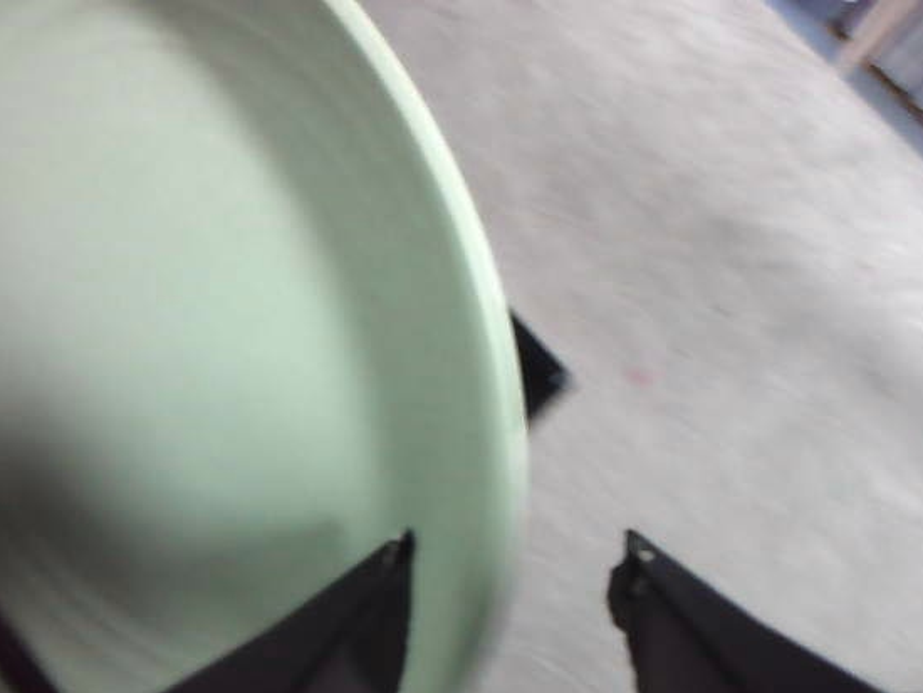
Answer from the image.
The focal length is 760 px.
Q: how much do i slide the jaws over and up or down so they're lined up on the green plate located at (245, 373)
Report lengths in millimetres.
A: left: 59 millimeters, then up: 20 millimeters
Q: how far away is the green plate from the camera in this shot
Report lengths in millimetres.
A: 162 millimeters
